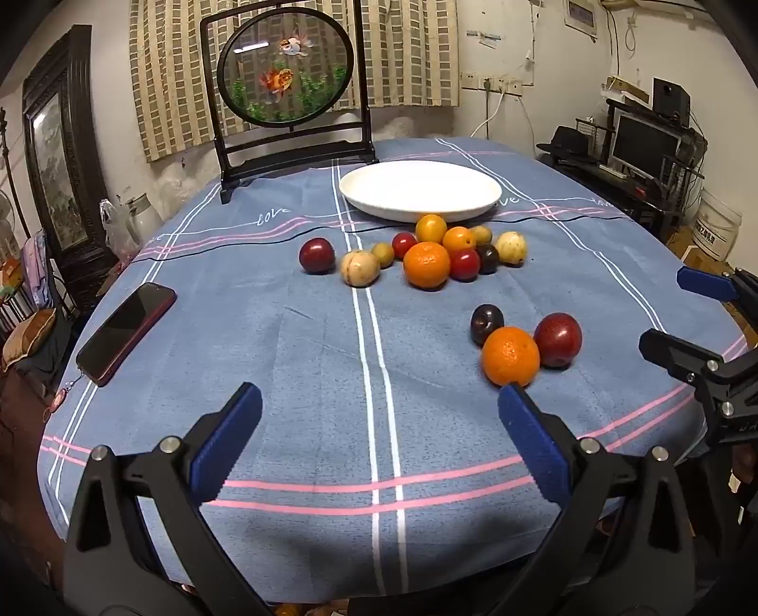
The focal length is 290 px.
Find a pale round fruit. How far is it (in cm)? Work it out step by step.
Location: (359, 266)
Endpoints: (339, 268), (380, 268)
Size in pixels = 380 − 339 = 41 px
Physical size ≈ 4.0 cm
Distance = focal length × physical size / size in pixels = 290 × 4.0 / 41 = 28.3 cm
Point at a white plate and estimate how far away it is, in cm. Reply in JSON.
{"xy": [401, 191], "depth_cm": 46.9}
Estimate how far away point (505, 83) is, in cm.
103.6
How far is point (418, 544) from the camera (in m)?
0.11
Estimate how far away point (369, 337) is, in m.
0.24
